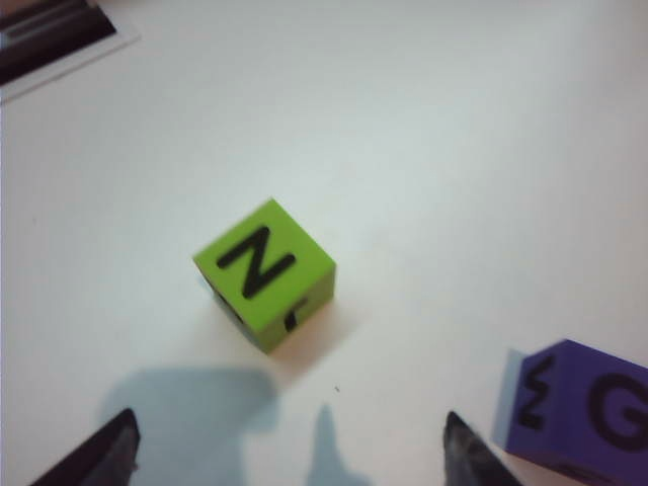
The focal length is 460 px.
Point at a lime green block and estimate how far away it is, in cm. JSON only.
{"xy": [270, 272], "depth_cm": 21.7}
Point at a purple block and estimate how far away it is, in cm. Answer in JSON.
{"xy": [579, 420], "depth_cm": 19.4}
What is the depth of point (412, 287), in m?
0.268
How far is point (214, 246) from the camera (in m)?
0.221
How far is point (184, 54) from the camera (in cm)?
33.7
